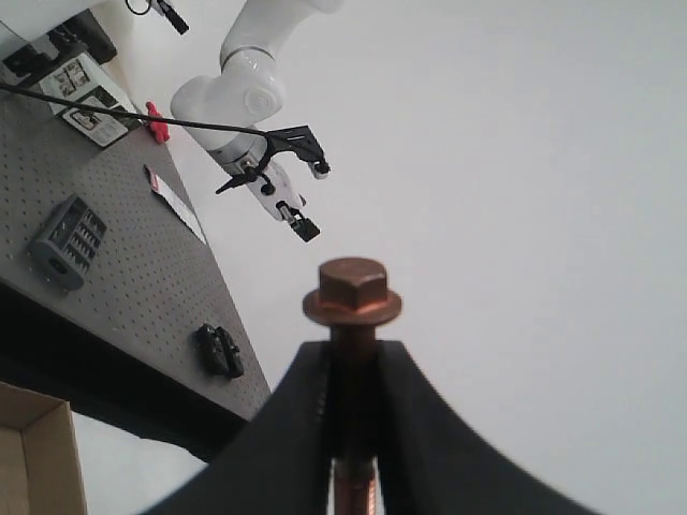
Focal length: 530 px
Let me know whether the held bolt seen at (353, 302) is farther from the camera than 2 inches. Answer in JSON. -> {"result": true}
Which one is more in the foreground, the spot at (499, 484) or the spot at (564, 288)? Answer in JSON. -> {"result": "spot at (499, 484)"}
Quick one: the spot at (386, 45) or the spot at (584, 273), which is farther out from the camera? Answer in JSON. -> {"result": "spot at (386, 45)"}
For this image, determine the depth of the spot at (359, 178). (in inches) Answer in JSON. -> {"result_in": 48.0}
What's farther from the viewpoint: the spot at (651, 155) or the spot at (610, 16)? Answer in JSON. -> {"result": "spot at (610, 16)"}
